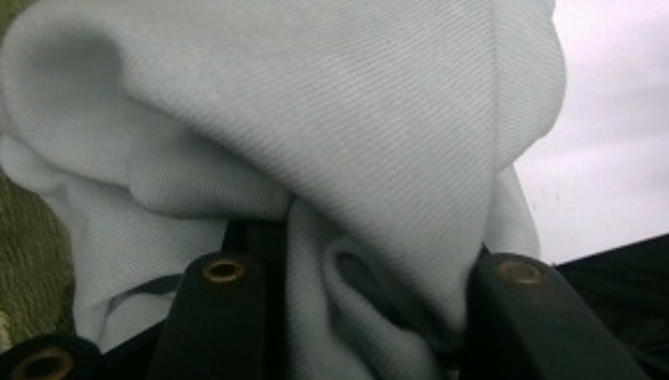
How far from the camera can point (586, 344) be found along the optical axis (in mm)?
63

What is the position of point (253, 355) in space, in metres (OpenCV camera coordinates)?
(-0.009, 0.019, 0.058)

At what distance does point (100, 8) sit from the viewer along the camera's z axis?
0.239 feet

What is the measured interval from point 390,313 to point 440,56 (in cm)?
4.1

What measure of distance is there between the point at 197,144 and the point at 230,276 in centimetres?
2.6

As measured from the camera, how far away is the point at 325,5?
0.076m

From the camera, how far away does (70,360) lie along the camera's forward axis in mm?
60

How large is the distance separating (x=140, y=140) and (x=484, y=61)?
0.060m

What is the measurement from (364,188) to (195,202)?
36mm

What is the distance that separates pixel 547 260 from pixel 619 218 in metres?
0.075

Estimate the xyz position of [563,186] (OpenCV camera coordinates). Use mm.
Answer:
(200, -4, 457)

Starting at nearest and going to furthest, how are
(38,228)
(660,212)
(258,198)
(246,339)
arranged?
(246,339)
(258,198)
(38,228)
(660,212)

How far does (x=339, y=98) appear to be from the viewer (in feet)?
0.228

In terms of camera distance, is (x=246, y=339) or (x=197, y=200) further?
(x=197, y=200)

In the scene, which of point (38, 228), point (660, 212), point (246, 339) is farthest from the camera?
point (660, 212)

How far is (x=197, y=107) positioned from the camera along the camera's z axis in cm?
6.8

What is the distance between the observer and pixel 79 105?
0.086 metres

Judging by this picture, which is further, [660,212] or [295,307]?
[660,212]

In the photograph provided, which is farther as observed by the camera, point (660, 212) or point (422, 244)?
point (660, 212)

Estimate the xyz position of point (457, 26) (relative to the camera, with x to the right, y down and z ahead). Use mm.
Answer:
(19, -26, 79)

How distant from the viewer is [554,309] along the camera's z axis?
7.0 centimetres

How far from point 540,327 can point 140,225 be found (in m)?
0.077

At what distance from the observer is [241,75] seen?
68 mm
